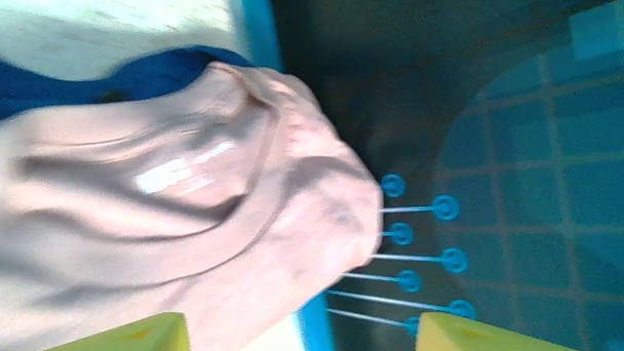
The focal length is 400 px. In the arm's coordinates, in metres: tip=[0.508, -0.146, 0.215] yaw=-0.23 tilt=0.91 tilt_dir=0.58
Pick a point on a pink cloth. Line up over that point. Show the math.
Pink cloth: pixel (172, 200)
Going straight down, the gripper lands at: (125, 290)
Gap right in the picture ≈ 0.020 m
Gap up in the picture ≈ 0.044 m
Picture right, in the arm's axes = (cos(yaw), sin(yaw)) = (cos(-0.23), sin(-0.23)) = (0.974, -0.228)
Picture up, in the arm's axes = (-sin(yaw), cos(yaw)) = (0.228, 0.974)
Move = gap right × picture right + gap up × picture up = 0.020 × (0.974, -0.228) + 0.044 × (0.228, 0.974) = (0.030, 0.038) m
Target = tip + move = (0.508, -0.146) + (0.030, 0.038) = (0.538, -0.108) m
Length of the move = √(0.030² + 0.038²) = 0.048 m
Lined up to begin with (within 0.02 m)? 0.048 ≥ 0.02, so no
